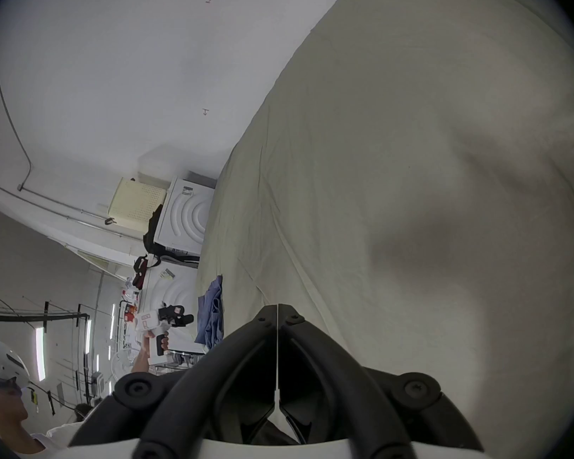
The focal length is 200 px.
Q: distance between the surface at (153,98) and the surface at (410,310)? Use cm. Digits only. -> 143
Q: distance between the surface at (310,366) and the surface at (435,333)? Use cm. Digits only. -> 11
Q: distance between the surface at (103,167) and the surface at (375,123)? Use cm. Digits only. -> 228
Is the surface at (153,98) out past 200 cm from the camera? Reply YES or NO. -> NO
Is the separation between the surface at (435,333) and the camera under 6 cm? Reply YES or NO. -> NO
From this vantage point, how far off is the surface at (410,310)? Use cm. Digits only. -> 13
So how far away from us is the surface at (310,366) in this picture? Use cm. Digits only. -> 6
